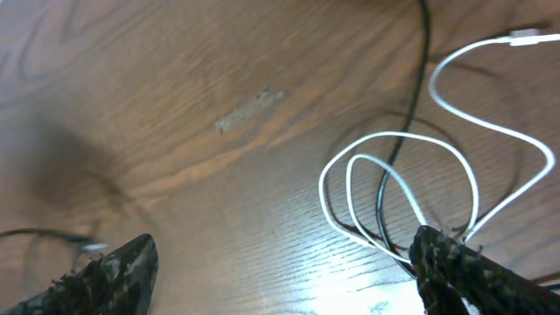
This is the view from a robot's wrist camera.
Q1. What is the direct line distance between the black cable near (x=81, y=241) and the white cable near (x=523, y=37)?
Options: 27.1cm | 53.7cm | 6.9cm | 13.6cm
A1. 53.7cm

